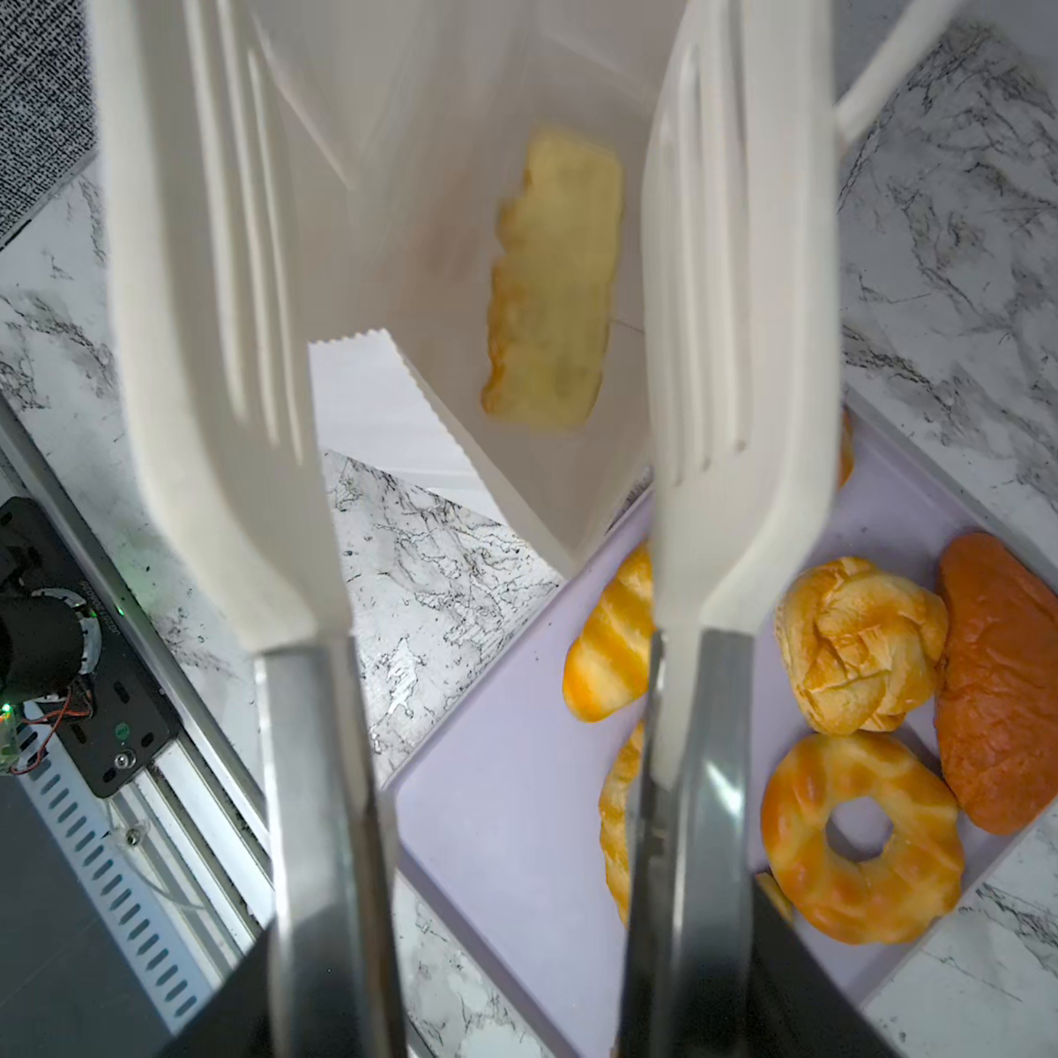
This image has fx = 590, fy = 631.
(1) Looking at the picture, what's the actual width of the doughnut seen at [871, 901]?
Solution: 9.8 cm
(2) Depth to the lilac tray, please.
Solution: 36.7 cm
